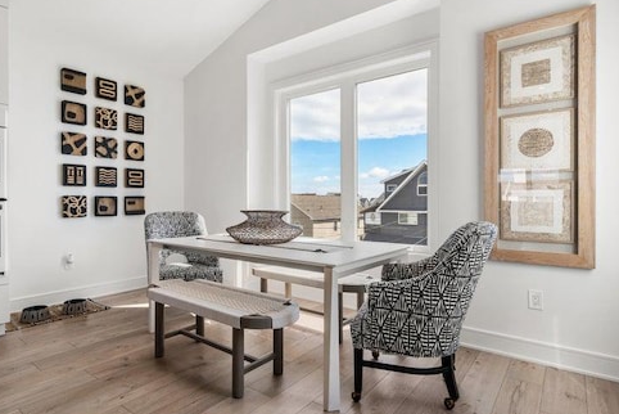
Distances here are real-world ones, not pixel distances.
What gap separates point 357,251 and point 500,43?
163 centimetres

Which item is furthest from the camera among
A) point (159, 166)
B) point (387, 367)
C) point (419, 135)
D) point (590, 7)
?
point (159, 166)

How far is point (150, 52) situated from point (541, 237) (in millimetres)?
3993

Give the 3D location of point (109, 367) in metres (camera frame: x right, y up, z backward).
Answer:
(-1.20, -0.96, -2.35)

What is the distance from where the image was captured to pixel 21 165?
3.48 m

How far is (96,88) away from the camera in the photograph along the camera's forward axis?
397 centimetres

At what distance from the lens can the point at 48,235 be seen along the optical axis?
3670 millimetres

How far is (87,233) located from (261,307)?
2677 millimetres

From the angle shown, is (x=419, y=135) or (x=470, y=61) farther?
(x=419, y=135)

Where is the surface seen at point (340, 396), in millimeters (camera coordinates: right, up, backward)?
(159, -977, -2076)

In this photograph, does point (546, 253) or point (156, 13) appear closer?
point (546, 253)

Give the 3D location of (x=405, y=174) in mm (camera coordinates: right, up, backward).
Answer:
(827, 283, -3571)

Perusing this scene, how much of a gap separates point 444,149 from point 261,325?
1785mm

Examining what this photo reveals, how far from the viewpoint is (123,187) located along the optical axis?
167 inches

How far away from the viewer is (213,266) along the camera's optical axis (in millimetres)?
3470

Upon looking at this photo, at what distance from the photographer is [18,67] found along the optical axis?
345cm

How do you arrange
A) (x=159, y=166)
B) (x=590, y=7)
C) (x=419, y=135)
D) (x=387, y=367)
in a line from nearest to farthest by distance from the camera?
(x=387, y=367) → (x=590, y=7) → (x=419, y=135) → (x=159, y=166)

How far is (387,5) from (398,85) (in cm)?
66

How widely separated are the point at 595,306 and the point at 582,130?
3.30 ft

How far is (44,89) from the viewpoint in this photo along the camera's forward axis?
3.62 m

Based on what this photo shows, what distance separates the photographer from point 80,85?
12.5ft

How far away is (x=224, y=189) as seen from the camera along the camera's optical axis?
4.44 m

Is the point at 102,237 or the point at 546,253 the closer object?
the point at 546,253
